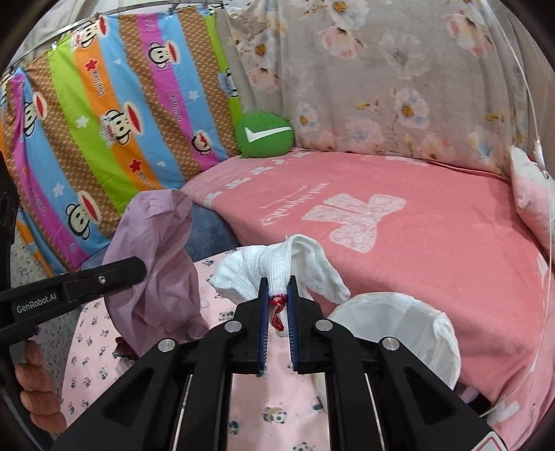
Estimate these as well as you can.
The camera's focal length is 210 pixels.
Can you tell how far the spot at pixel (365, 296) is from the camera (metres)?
Roughly 0.354 metres.
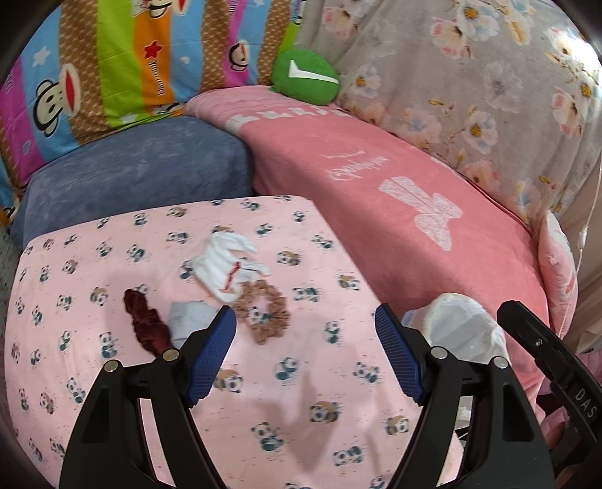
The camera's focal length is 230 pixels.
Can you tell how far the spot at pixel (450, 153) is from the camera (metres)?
Roughly 0.810 metres.
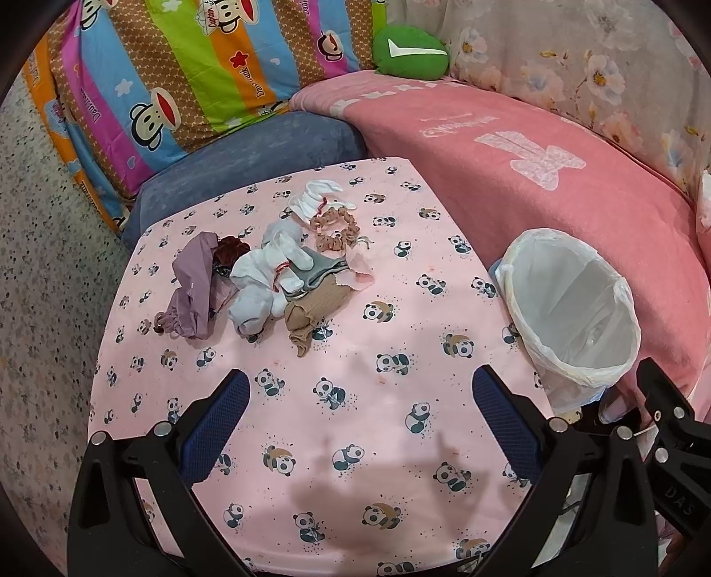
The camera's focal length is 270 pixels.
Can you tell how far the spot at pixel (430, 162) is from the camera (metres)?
Roughly 0.545 metres.
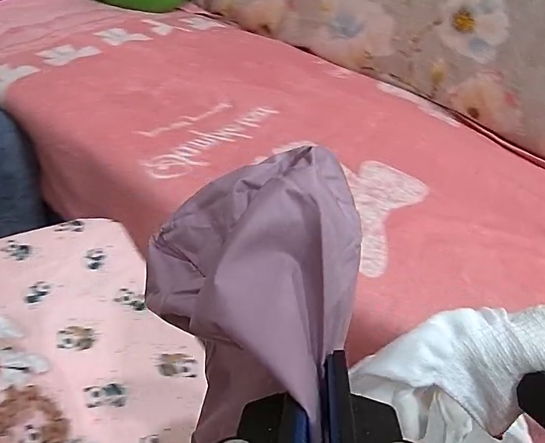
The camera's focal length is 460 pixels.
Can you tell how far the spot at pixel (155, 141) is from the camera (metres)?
Roughly 0.594 metres.
